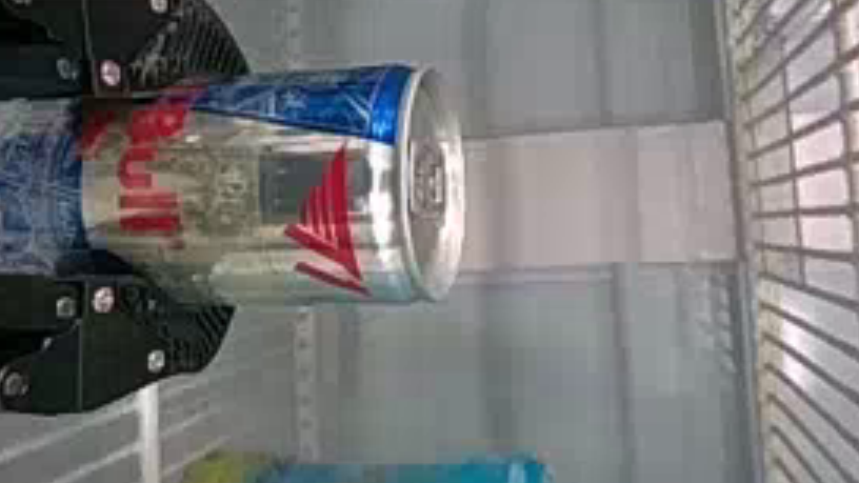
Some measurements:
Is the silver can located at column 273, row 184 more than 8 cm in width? No.
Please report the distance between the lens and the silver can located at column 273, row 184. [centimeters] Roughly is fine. From the lens, the silver can located at column 273, row 184 is about 13 cm away.
